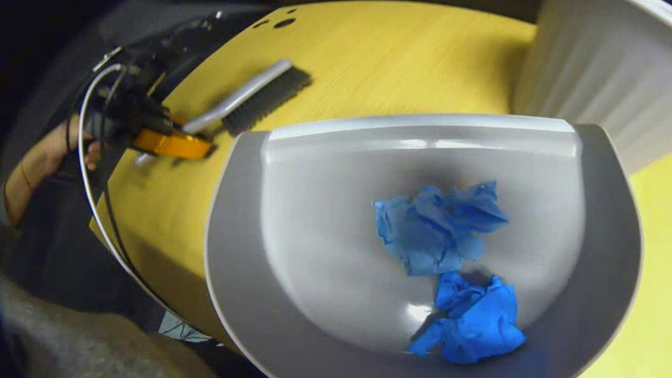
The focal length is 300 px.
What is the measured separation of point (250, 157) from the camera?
0.566ft

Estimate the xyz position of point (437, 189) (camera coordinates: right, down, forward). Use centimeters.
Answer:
(5.1, -0.1, 14.1)

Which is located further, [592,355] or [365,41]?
[365,41]

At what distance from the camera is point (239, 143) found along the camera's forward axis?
166 mm

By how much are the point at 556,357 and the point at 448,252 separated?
2.94 inches

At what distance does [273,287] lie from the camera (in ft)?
0.48

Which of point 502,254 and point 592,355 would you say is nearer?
point 592,355

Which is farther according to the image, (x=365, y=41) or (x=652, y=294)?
(x=365, y=41)

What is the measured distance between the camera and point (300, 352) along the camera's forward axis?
0.368 feet

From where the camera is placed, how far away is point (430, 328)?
0.381 feet

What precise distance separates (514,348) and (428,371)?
42mm

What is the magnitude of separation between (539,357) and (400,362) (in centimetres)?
6.6

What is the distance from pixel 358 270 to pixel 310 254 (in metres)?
0.03

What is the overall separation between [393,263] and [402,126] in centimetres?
8.1

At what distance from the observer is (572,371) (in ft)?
0.19

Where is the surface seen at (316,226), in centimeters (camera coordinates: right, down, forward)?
(-1.1, 2.2, 15.7)

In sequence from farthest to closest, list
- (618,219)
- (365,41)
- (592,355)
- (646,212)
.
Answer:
(365,41), (646,212), (618,219), (592,355)

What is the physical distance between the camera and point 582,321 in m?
0.08

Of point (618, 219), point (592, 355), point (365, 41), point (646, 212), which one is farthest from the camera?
point (365, 41)

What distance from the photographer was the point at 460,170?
0.14 m

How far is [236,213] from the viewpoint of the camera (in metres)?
0.15

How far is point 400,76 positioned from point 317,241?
0.22 meters

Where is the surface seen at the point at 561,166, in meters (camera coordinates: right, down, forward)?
(0.118, -0.021, 0.124)
